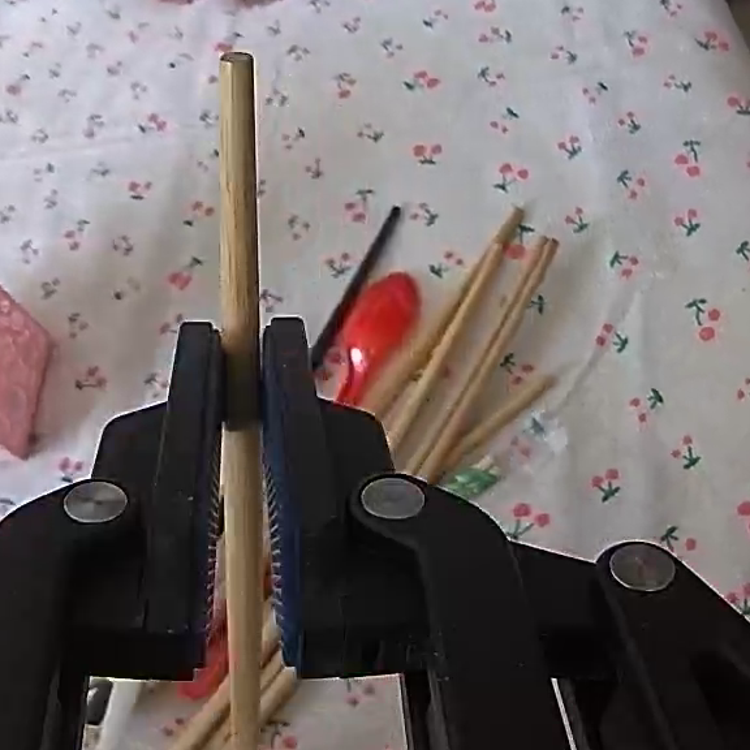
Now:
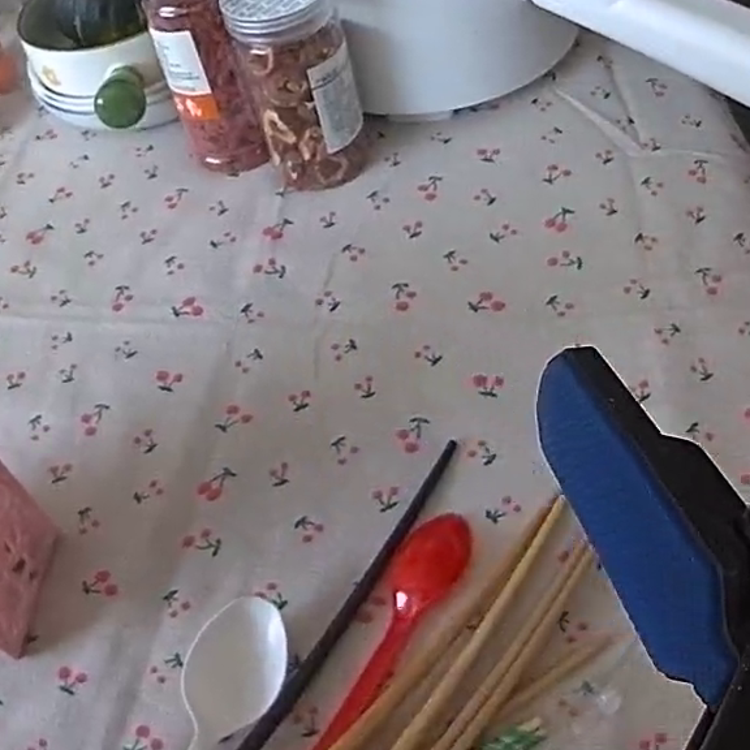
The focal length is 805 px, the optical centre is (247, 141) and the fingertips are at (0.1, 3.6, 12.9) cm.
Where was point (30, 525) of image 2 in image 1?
[23, 331]
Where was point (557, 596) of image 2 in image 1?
[498, 338]
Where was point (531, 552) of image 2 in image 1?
[472, 298]
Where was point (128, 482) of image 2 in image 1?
[109, 284]
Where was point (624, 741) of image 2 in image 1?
[576, 479]
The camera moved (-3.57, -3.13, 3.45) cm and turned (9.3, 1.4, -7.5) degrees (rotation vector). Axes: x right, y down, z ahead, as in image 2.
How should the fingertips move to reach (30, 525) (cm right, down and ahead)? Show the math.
Match in image 1: (23, 331)
Lens distortion: too large to triangulate
Estimated depth ≈ 29.8 cm
Right of the camera ≈ -9.0 cm
Down from the camera ≈ 15.9 cm
From the fingertips = (right, down, depth) - fingertips = (-9.0, 15.9, 29.8) - (0.1, 3.6, 12.9) = (-9.1, 12.3, 16.9) cm
If I closed now, would that point be between the fingertips? no
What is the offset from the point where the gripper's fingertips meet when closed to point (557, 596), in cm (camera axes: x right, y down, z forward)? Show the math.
Match in image 1: (498, 338)
Lens distortion: too large to triangulate
Estimated depth ≈ 23.5 cm
Right of the camera ≈ 10.9 cm
Down from the camera ≈ 16.0 cm
From the fingertips = (right, down, depth) - fingertips = (10.9, 16.0, 23.5) - (0.1, 3.6, 12.9) = (10.8, 12.4, 10.6) cm
If I closed now, would that point be between the fingertips? no
